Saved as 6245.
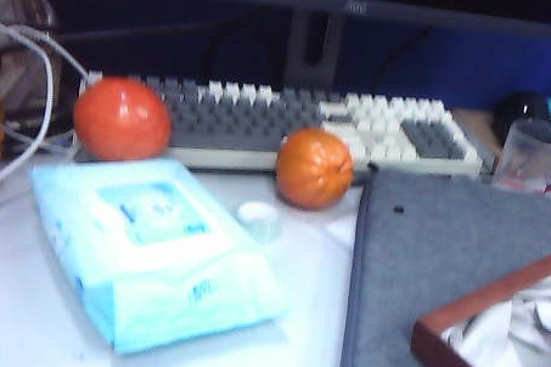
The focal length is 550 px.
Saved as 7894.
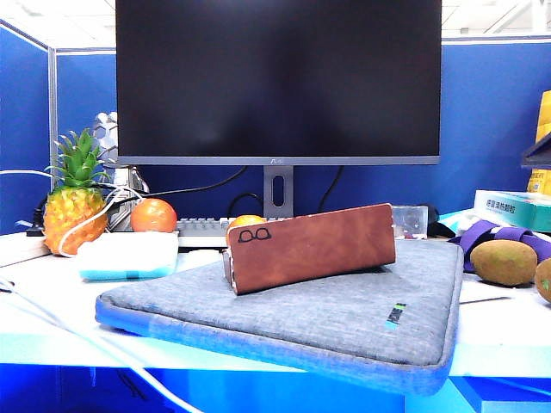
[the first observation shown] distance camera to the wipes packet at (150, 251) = 38 cm
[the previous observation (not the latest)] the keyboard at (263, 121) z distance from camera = 60 cm
